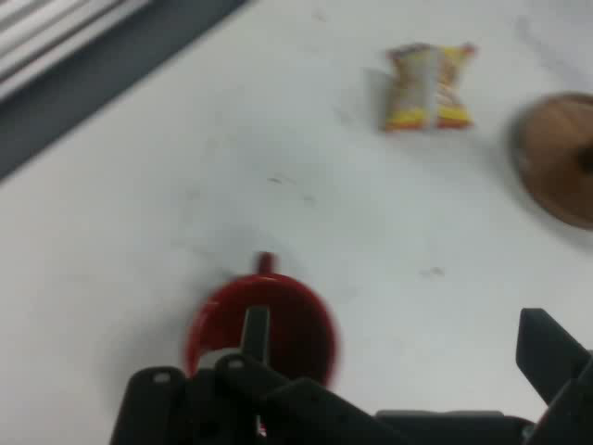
**please estimate depth for pixel (345, 350)
Tell me briefly.**
Roughly 43.8 cm.

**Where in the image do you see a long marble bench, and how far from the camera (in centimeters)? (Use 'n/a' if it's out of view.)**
n/a

**Looking at this photo, is the red mug farther from the camera than pixel (170, 41)? (Use 'n/a' if it's out of view.)**
no

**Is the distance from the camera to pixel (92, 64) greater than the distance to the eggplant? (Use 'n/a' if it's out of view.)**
n/a

